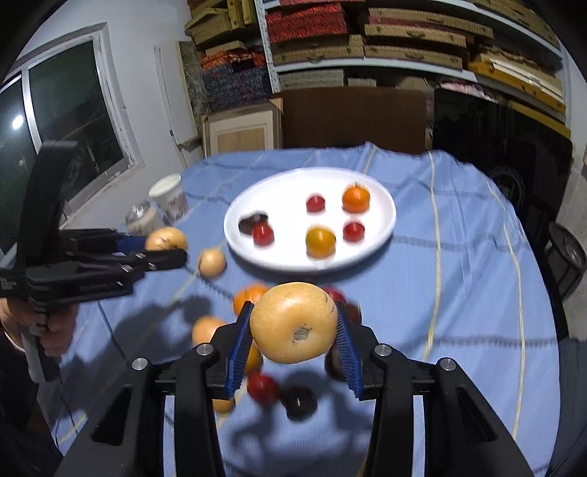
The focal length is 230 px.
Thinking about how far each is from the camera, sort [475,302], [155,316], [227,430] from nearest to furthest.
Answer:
[227,430]
[475,302]
[155,316]

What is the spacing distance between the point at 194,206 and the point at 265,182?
0.177 metres

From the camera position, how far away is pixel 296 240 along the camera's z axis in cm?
31.9

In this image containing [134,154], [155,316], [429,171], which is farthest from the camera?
[134,154]

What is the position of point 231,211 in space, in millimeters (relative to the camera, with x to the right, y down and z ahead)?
(-103, -63, 353)

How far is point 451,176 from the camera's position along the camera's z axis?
0.403m

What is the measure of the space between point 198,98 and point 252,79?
1.527ft

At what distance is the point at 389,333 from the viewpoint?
0.205 m

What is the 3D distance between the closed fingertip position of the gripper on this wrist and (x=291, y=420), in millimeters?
117

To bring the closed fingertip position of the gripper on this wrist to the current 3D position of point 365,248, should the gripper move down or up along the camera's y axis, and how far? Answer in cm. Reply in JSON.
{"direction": "up", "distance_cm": 3.8}

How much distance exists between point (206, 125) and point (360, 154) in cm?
136.2

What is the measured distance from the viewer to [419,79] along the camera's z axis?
0.823 m

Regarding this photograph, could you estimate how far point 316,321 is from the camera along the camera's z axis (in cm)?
9.6

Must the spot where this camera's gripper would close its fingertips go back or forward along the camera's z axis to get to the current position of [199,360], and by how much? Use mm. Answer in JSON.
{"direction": "back", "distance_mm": 63}

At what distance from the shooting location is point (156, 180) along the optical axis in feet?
4.153

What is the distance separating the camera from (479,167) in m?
0.822

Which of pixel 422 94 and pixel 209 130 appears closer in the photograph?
pixel 422 94

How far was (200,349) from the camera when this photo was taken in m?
0.072

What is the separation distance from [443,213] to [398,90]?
3.184 feet

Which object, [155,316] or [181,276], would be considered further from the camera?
[181,276]

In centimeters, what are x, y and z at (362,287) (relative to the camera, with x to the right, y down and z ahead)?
(7.9, 4.4, 25.3)

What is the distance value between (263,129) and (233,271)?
1.223m

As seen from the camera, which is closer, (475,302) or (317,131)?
(475,302)

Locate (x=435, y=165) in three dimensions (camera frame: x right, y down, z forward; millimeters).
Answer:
(315, -190, 410)

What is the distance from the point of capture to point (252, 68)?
111.3 centimetres

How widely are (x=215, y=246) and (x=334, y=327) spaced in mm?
287

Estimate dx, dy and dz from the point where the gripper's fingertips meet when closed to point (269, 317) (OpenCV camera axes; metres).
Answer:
(-0.012, -0.006, -0.032)
